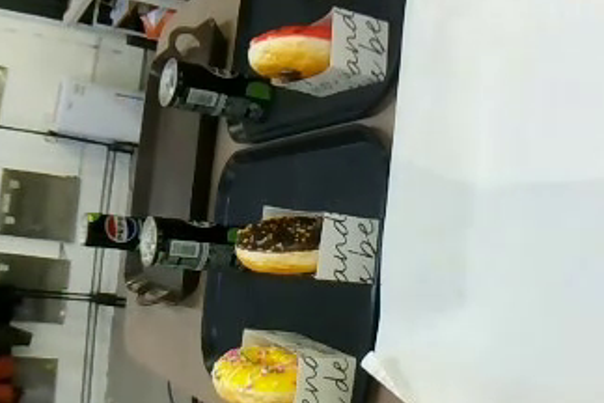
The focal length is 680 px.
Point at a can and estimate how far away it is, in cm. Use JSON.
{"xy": [191, 86], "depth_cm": 67.1}
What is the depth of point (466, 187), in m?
0.429
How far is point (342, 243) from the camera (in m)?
0.520
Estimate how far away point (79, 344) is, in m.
3.924
